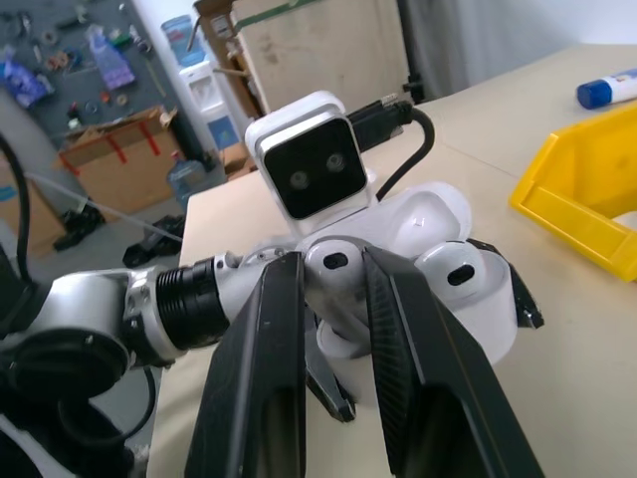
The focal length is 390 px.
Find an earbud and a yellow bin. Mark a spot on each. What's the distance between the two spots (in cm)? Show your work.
Earbud: pixel (452, 266), depth ≈ 12.3 cm
Yellow bin: pixel (578, 184), depth ≈ 30.3 cm
Gap in the image plane ≈ 17.4 cm
Depth gap = 30.3 − 12.3 = 18.0 cm
Straight-line distance = √(gap in the image plane² + depth gap²) = √(17.4² + 18.0²) = 25.0 cm
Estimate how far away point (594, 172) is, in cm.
30.1
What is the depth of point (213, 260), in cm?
24.7
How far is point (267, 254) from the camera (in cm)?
23.1
